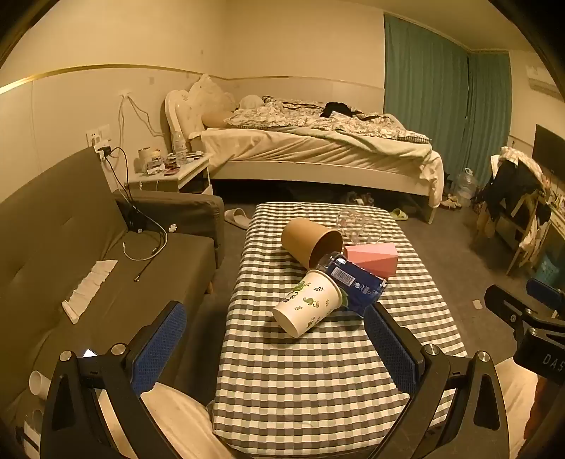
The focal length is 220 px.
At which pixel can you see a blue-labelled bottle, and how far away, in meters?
(356, 286), 0.288 meters

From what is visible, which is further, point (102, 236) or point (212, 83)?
point (212, 83)

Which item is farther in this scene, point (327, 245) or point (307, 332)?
point (327, 245)

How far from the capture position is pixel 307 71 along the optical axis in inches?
81.90

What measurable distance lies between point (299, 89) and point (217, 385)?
2.94 m

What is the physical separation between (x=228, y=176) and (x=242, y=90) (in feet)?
5.58

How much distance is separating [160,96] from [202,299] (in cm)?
137.7

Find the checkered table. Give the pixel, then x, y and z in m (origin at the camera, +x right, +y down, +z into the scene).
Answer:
(317, 371), at (0.056, 0.168, 0.244)

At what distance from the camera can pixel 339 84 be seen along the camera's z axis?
7.001 ft

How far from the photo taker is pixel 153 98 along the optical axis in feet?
3.43

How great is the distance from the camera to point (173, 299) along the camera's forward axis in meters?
0.58

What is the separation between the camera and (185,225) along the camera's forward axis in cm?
85.0

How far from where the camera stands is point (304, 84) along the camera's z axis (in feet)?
7.19

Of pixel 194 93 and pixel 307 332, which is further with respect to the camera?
pixel 194 93

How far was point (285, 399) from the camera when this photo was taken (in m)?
0.21

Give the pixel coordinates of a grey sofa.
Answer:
[71,247]

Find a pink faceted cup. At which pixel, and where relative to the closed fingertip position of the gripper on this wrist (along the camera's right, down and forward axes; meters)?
[370, 260], offset (0.167, -0.004, 0.219)

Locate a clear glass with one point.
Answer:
(358,224)

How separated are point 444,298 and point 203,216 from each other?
4.244ft

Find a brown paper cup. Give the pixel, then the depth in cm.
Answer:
[310,244], 34.7 cm

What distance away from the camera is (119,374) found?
4.9cm

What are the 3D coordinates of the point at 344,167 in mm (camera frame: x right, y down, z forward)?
(478, -512, 1368)

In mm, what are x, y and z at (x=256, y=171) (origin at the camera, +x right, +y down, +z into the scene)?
(-126, -494, 1451)
